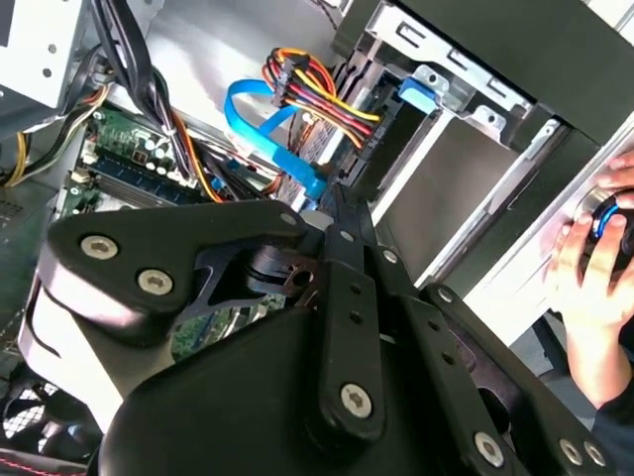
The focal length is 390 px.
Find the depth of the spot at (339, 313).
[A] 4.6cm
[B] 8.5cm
B
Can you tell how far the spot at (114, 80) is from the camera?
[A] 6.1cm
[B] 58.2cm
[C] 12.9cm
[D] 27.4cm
D
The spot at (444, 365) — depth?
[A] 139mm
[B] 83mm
B
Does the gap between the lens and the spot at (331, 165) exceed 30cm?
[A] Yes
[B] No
B
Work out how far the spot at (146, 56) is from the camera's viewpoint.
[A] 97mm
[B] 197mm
B
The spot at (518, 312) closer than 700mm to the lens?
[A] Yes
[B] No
A
